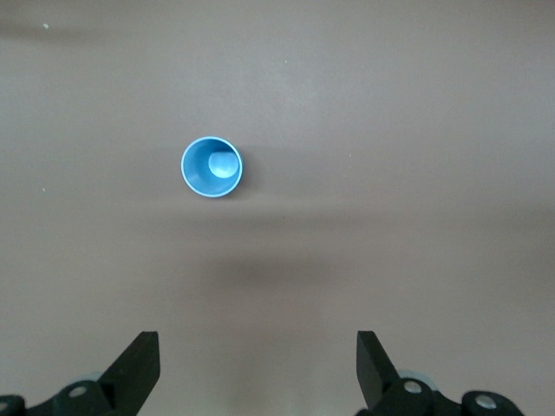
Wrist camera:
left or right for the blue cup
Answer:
left
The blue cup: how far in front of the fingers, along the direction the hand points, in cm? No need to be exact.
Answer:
38 centimetres
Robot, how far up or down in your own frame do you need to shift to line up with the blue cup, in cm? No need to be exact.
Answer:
11 centimetres up
